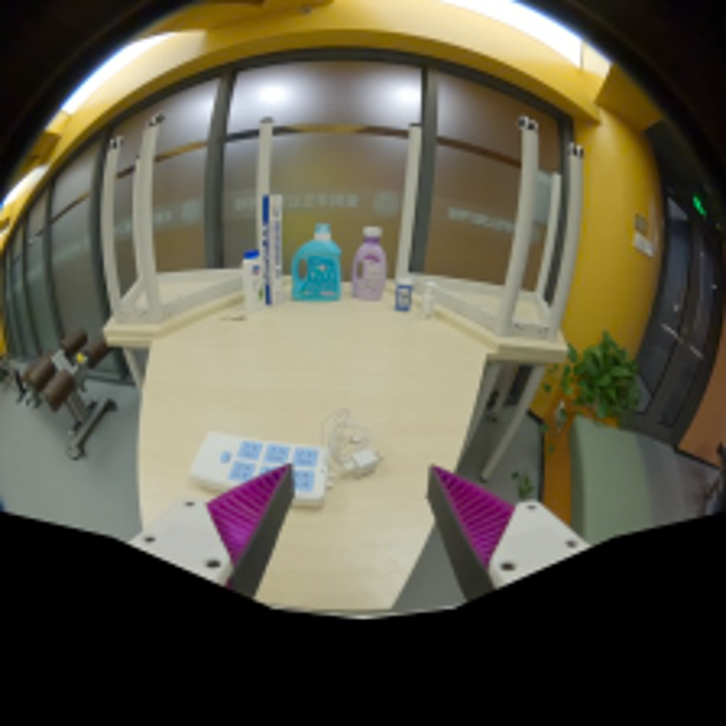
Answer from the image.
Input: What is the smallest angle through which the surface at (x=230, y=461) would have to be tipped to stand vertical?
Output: About 89 deg
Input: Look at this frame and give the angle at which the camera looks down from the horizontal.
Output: About 32 deg
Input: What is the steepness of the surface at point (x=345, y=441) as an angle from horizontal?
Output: About 3 deg
